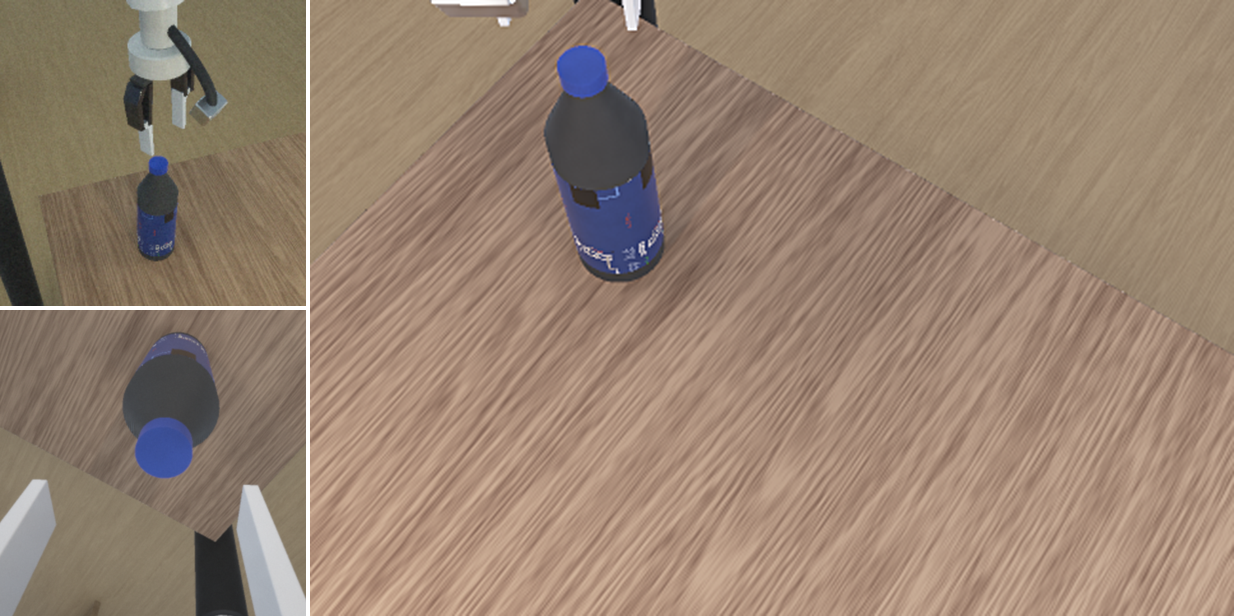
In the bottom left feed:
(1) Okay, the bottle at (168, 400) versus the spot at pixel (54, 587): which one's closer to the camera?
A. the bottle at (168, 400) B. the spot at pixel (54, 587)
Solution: A.
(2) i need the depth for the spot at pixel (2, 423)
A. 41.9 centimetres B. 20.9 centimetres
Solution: A.
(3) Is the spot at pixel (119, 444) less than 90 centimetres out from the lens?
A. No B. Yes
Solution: B.
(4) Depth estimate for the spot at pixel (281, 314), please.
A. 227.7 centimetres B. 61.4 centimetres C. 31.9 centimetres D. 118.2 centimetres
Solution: C.
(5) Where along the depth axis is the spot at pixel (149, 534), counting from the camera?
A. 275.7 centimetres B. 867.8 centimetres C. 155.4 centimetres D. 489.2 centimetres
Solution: C.
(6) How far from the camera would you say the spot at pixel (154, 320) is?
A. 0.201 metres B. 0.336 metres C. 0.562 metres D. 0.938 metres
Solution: B.
